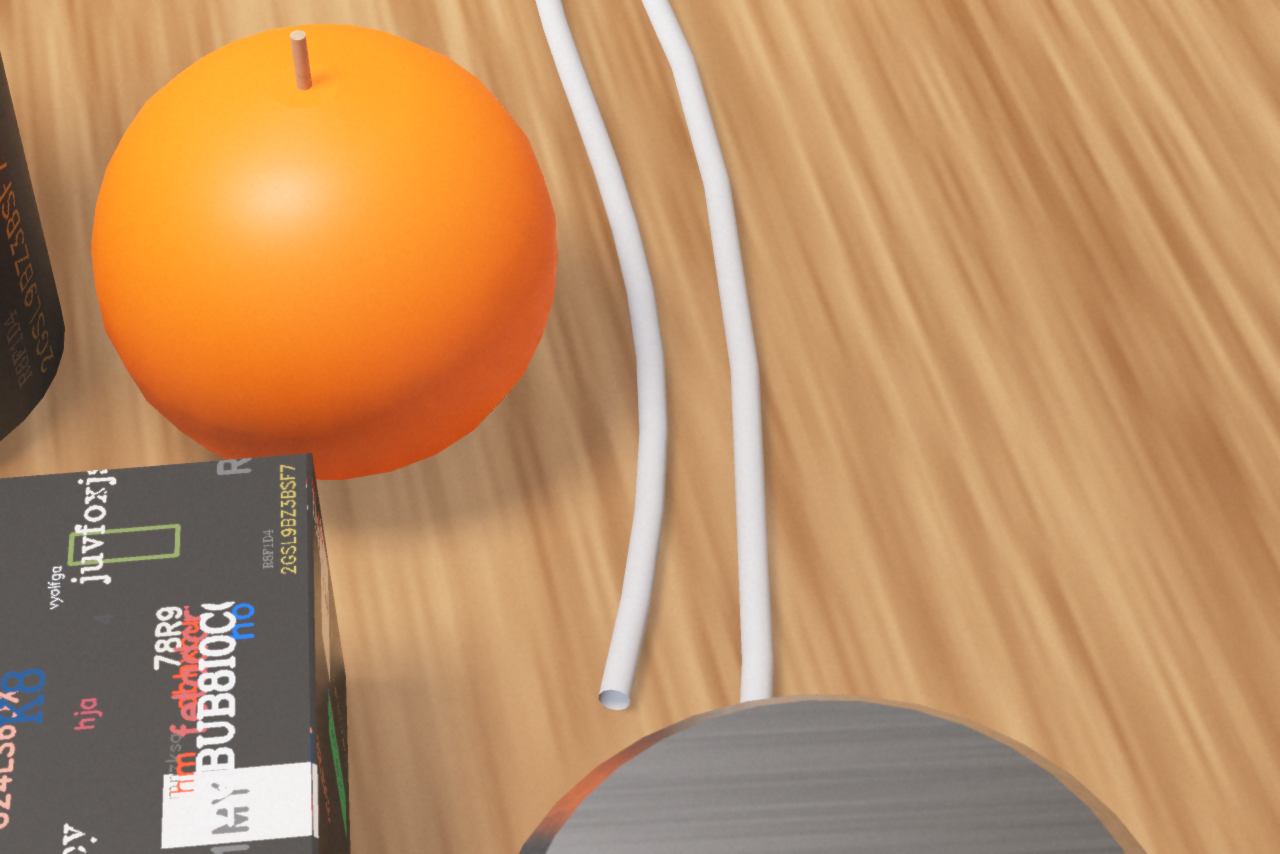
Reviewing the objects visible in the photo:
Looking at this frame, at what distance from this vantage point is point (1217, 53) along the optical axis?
0.548m

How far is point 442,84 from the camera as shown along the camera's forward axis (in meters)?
0.438

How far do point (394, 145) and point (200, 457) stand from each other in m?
0.080

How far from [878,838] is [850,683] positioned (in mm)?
155

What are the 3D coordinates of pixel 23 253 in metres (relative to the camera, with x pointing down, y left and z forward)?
(-0.030, 0.106, 0.457)

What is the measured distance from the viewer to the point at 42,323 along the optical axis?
47.0 centimetres

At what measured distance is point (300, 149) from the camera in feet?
1.382

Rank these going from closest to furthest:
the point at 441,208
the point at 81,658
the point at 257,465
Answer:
the point at 81,658, the point at 257,465, the point at 441,208

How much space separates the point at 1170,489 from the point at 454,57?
0.591 feet

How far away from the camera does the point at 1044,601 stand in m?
0.447

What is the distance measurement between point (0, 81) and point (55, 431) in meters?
0.069

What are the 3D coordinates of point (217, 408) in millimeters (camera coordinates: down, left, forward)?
(-3, 69, 431)

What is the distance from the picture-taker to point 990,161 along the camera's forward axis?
52.6 cm

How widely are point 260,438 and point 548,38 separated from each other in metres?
0.148

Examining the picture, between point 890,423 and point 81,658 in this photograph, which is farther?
point 890,423

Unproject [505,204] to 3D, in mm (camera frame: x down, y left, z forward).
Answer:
(-36, 22, 434)

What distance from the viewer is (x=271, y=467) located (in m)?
0.395

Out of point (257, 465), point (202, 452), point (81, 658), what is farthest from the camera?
point (202, 452)

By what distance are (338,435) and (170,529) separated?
51 millimetres

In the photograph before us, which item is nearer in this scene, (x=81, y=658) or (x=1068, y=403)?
(x=81, y=658)

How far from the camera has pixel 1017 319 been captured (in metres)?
0.494

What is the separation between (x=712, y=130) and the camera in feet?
1.726
